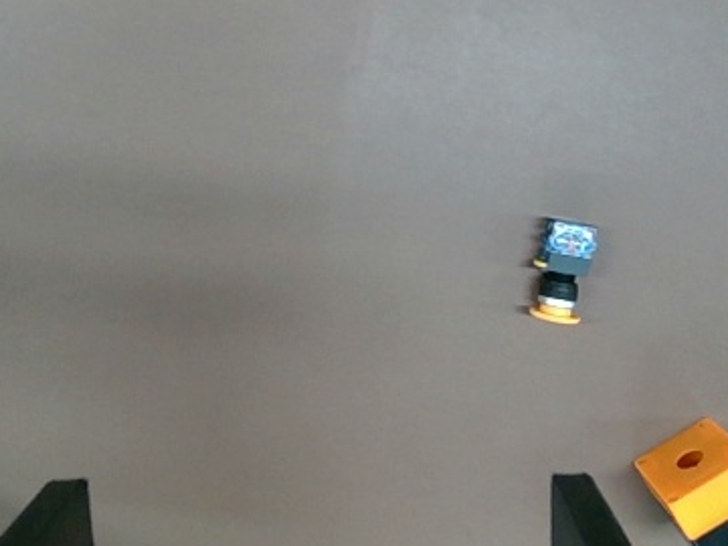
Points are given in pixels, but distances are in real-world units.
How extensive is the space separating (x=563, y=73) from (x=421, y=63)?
0.109 m

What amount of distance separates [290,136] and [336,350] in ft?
0.566

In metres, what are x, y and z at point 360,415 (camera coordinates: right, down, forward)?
(-0.002, 0.113, 0.640)

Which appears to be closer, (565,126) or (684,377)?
(565,126)

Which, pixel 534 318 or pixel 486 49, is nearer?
pixel 486 49

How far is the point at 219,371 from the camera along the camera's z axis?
63.1cm

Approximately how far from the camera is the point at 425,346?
2.063ft

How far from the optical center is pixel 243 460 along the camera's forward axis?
0.646m

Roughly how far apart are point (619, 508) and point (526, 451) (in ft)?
0.306

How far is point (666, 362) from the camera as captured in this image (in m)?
0.633

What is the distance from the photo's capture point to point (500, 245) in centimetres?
61.2

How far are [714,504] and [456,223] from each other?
0.277 m

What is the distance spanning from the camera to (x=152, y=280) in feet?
2.019

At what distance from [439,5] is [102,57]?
0.258 m

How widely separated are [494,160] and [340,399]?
0.225 m

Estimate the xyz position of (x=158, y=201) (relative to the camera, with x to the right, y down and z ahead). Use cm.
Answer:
(-15.8, -5.6, 60.3)

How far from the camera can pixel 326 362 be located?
2.069ft

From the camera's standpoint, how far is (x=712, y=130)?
1.952ft

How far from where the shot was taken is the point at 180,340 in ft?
2.052

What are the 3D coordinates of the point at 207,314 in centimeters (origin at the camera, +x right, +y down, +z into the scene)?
(-12.3, 3.2, 62.1)
